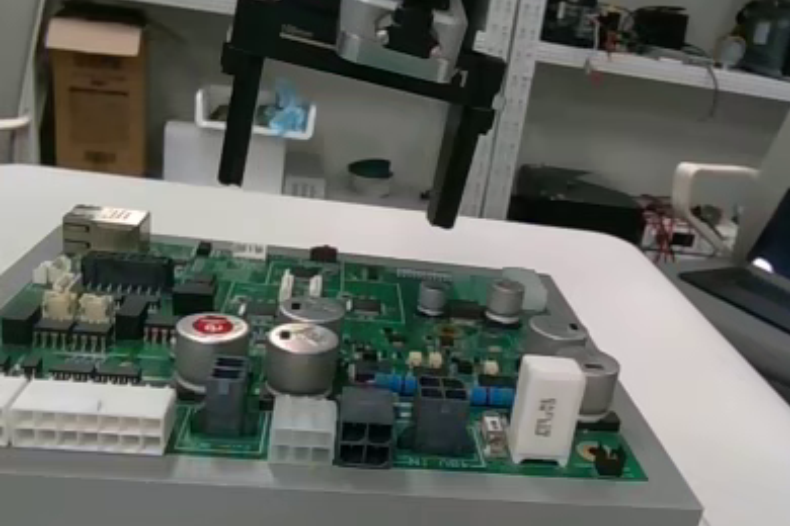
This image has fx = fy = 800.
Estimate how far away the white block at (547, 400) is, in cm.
19.6
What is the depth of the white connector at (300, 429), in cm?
17.2
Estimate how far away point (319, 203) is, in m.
0.892
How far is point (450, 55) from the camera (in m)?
0.255
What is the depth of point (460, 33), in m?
0.258
